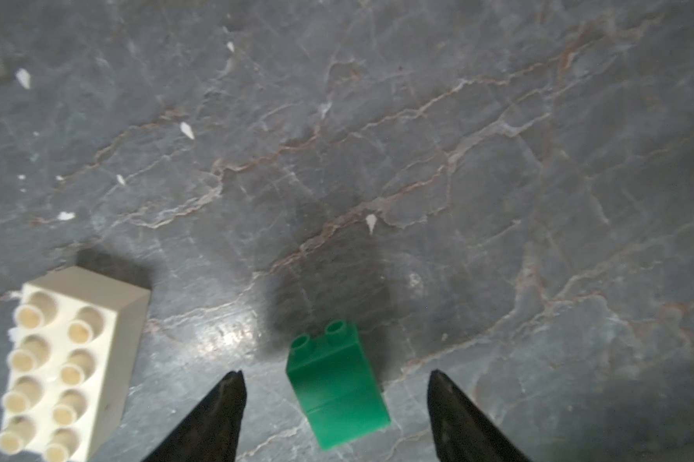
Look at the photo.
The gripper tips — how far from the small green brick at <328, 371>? roughly 0.8 cm
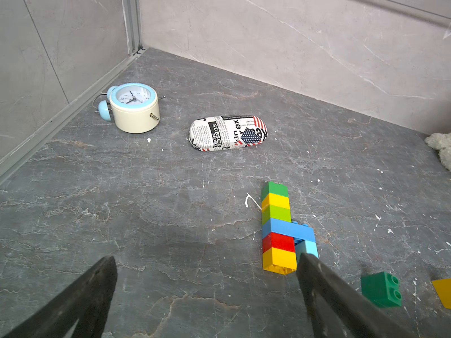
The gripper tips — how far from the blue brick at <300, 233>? roughly 21.3 cm
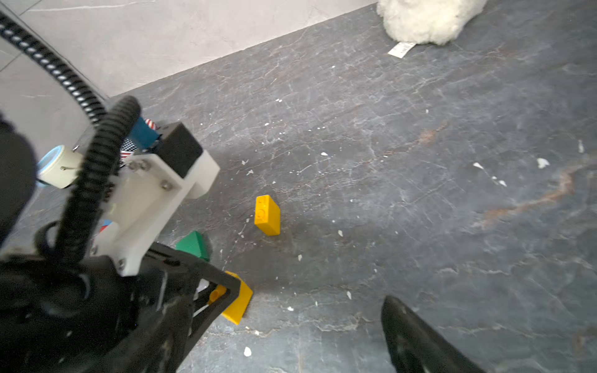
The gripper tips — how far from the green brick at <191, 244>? roughly 21.0 cm
